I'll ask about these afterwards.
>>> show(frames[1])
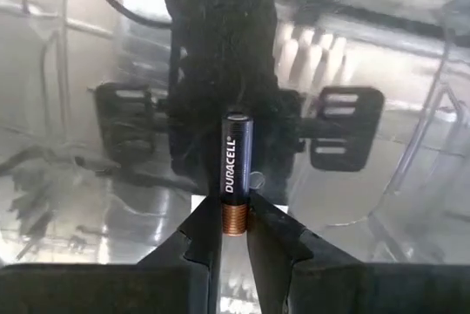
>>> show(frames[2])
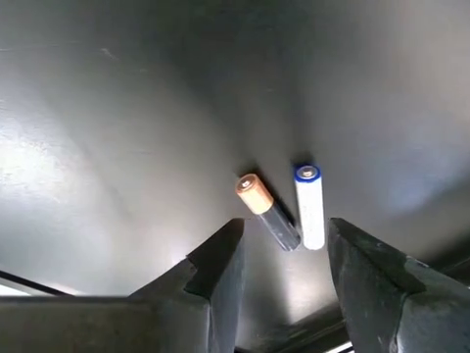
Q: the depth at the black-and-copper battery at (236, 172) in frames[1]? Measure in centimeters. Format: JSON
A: {"estimate_cm": 9.3}
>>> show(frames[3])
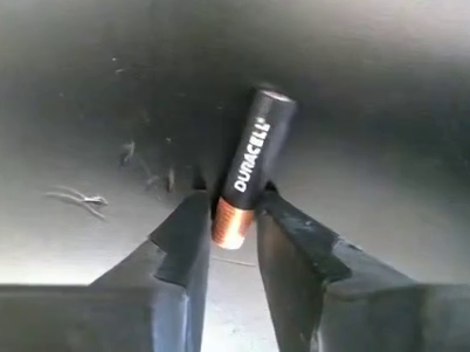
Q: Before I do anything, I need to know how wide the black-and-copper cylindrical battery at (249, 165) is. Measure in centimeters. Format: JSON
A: {"estimate_cm": 1.0}
